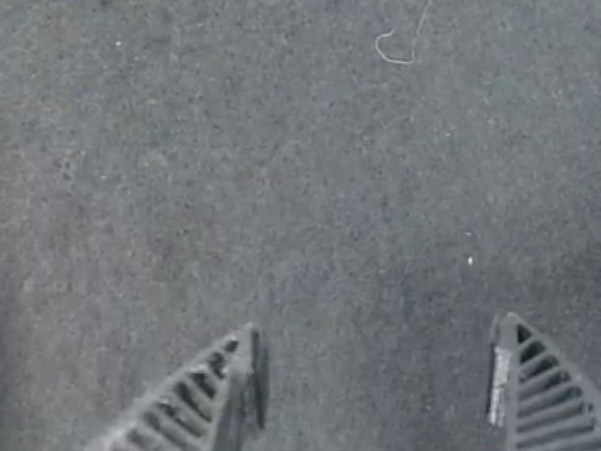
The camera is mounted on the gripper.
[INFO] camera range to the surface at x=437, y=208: 6.8 inches
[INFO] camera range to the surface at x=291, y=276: 6.7 inches
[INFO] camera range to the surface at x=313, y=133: 7.1 inches
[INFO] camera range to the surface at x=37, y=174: 7.3 inches
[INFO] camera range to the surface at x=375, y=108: 7.1 inches
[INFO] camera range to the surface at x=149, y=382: 6.6 inches
